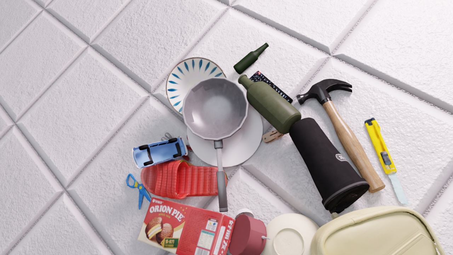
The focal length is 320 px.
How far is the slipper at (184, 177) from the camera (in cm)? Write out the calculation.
Edges: (140, 180), (216, 176)
Real size across the view ≈ 20.2 cm
Size in the image = √((216 − 140)² + (180 − 176)²) = 76 px
Depth = focal length × real size ÷ size in the image = 320 × 20.2 ÷ 76 = 85.1 cm
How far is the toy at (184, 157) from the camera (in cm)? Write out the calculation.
Edges: (162, 137), (189, 161)
Real size across the view ≈ 10.3 cm
Size in the image = √((189 − 162)² + (161 − 137)²) = 36 px
Depth = focal length × real size ÷ size in the image = 320 × 10.3 ÷ 36 = 91.6 cm
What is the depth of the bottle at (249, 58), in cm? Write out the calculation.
Edges: (235, 71), (268, 44)
Real size across the view ≈ 12.6 cm
Size in the image = √((268 − 235)² + (71 − 44)²) = 43 px
Depth = focal length × real size ÷ size in the image = 320 × 12.6 ÷ 43 = 93.8 cm
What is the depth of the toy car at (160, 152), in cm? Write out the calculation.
Edges: (133, 159), (186, 145)
Real size across the view ≈ 14.4 cm
Size in the image = √((186 − 133)² + (159 − 145)²) = 55 px
Depth = focal length × real size ÷ size in the image = 320 × 14.4 ÷ 55 = 83.8 cm
